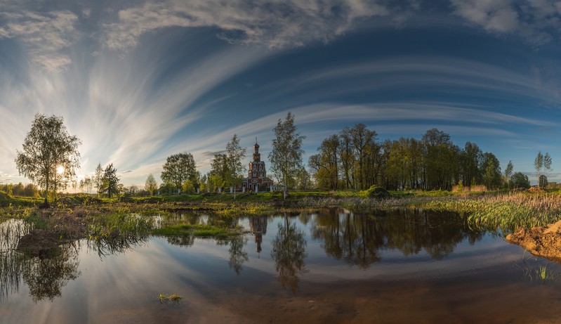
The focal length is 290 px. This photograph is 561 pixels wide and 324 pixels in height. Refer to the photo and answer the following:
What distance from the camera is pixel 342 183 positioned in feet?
233

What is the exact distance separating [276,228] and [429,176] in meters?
52.2

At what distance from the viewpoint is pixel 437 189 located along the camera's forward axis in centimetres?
6138

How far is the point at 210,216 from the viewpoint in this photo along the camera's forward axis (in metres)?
27.5

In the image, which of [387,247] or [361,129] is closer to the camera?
[387,247]

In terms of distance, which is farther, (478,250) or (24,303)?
(478,250)

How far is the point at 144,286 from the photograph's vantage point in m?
8.52

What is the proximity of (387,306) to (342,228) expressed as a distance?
41.8 feet

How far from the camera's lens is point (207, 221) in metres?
23.6

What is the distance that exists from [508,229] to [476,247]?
6.00 m

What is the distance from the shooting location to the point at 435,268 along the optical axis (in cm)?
979

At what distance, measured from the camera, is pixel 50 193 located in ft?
132

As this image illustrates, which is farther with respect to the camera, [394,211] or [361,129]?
[361,129]

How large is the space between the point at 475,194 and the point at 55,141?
5711cm

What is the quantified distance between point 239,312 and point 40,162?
145 feet

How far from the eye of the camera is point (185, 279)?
909 centimetres

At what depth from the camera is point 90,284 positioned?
28.7 feet

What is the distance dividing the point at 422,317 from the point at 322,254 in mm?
6288

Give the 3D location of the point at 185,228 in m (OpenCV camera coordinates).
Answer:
(-6.30, 4.38, 19.11)

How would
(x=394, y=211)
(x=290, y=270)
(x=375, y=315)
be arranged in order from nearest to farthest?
(x=375, y=315) → (x=290, y=270) → (x=394, y=211)

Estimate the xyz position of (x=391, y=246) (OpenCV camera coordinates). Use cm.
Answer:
(515, 391, 1336)

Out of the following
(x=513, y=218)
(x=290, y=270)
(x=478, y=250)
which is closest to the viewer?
(x=290, y=270)

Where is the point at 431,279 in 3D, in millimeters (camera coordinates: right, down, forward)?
(4538, 3525, 8648)
